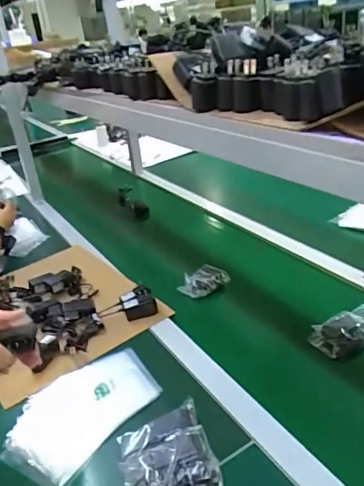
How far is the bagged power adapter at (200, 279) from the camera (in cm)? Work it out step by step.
Edge pixels: (179, 292), (225, 270)
Actual span ~ 12.8 cm
Span in pixels = sqrt((225 - 179)**2 + (292 - 270)**2) = 51 px
Focal length ~ 430 px
Depth = focal length * actual span / span in pixels = 430 * 12.8 / 51 = 107.9 cm
